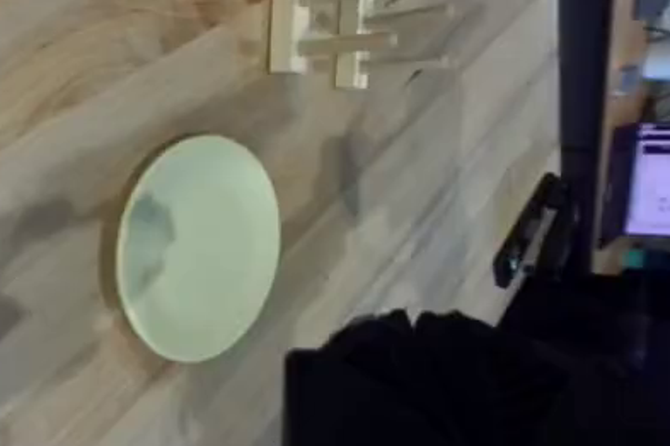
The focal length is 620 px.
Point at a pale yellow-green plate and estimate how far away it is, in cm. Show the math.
Position in the image: (196, 256)
Opposite edges: (197, 137), (197, 361)
Span in pixels = 361 - 137 = 224 px
True span ~ 11.4 cm
Distance = focal length * true span / span in pixels = 620 * 11.4 / 224 = 31.6 cm
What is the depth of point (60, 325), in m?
0.265
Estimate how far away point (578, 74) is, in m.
1.482
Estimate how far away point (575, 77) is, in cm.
146.9
